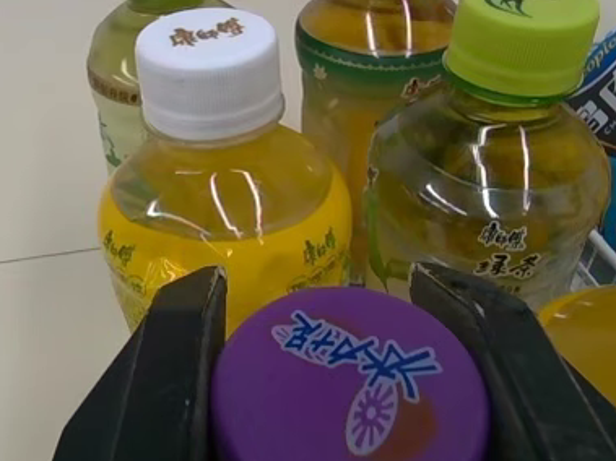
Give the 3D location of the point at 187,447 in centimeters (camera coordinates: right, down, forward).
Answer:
(-1.1, 2.0, 5.8)

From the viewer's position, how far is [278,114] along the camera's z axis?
5.40 inches

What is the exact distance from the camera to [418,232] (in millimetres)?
159

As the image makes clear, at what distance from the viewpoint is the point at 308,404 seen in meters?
0.068

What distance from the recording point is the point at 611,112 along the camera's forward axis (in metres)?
0.256

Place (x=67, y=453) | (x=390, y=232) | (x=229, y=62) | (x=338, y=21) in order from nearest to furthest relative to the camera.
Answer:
1. (x=67, y=453)
2. (x=229, y=62)
3. (x=390, y=232)
4. (x=338, y=21)

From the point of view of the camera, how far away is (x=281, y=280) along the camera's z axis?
140mm

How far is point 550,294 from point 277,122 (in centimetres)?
8.1

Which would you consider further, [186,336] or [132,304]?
[132,304]

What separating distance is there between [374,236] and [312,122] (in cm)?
6.9

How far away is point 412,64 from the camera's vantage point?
204 mm

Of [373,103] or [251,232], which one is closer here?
[251,232]

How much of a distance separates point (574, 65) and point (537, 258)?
0.145 feet

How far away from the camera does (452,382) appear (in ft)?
0.232

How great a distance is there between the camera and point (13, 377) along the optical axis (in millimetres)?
250

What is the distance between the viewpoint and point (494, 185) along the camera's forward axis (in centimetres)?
14.8

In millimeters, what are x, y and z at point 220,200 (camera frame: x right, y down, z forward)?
(-19, -6, 137)

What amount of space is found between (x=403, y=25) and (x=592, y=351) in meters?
0.135

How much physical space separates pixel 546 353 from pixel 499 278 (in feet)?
0.275

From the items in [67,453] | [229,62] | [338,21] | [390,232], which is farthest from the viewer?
[338,21]

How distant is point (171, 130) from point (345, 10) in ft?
0.341

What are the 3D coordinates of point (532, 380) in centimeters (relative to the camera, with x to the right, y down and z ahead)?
(2.3, 1.6, 6.8)

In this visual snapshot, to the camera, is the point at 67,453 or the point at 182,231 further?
the point at 182,231
